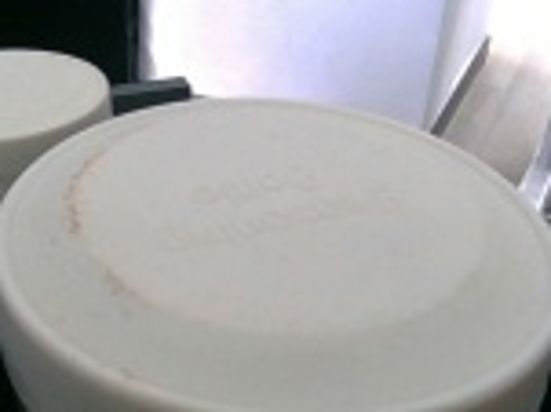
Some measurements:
Would you say the point at column 392, row 180 sits under 4 centimetres away from the camera?
Answer: no
Of the two, the point at column 384, row 20 and the point at column 213, row 395, which is closest to the camera?
Answer: the point at column 213, row 395
the depth at the point at column 301, row 322?
Answer: 7.0 centimetres
What's the camera depth reading for the point at column 395, row 191?
Answer: 8.7 centimetres
Estimate how far from the lens the point at column 195, row 308 is.
Answer: 6.9 centimetres
